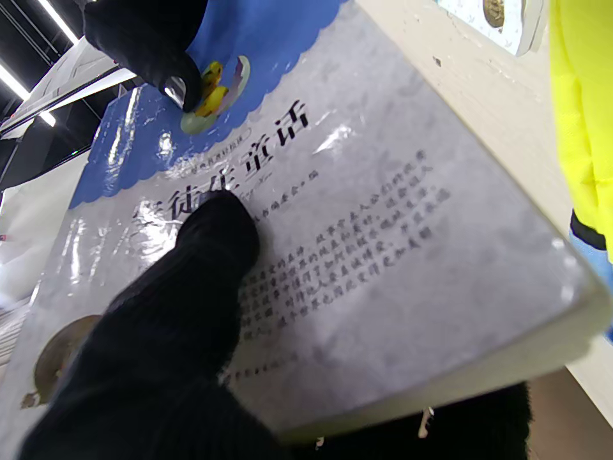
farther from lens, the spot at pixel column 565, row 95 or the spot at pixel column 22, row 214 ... The spot at pixel column 22, row 214
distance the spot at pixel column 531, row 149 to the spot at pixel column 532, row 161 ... 1.2 cm
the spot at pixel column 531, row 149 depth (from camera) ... 32.6 cm
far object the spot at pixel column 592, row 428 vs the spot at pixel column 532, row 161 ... The spot at pixel column 592, row 428
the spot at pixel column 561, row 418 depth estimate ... 44.7 cm
